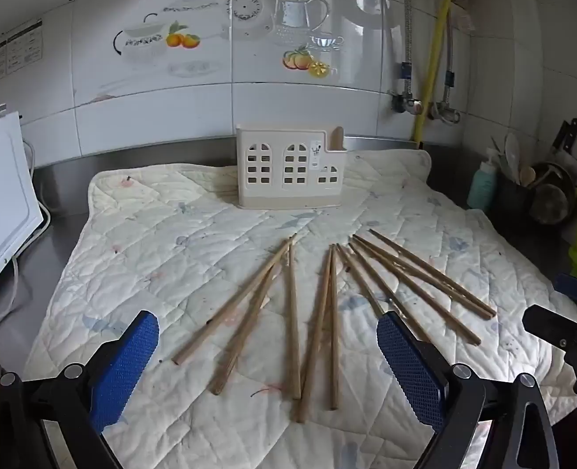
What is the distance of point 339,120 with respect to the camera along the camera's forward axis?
556 mm

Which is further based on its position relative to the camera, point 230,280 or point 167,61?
point 167,61

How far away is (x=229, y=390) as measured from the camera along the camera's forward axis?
0.631 feet

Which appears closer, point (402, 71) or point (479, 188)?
point (402, 71)

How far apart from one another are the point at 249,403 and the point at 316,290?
0.15 m

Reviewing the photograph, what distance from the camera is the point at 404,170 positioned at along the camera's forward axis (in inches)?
24.41

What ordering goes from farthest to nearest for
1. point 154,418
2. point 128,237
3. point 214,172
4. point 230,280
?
point 214,172
point 128,237
point 230,280
point 154,418

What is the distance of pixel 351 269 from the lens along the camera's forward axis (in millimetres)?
342

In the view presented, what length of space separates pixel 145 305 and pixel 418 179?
665 mm

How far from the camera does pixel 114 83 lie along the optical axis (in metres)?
0.38

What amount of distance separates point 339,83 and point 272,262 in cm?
41.8

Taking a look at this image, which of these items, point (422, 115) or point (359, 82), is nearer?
point (359, 82)

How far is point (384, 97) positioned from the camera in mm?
550

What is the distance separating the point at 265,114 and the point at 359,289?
0.39 metres

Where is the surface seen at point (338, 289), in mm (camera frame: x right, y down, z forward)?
(59, 63, 309)

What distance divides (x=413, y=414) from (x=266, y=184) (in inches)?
15.72

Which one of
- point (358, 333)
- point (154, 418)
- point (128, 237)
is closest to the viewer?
point (154, 418)

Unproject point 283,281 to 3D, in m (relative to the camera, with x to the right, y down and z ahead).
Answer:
(-0.006, 0.055, 0.316)

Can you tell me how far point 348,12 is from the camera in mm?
427

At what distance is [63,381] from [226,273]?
27.0 centimetres

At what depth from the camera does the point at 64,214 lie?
45.8 cm

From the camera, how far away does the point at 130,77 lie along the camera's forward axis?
0.39 meters

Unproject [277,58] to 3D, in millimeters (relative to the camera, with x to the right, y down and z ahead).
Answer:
(-15, -346, 454)
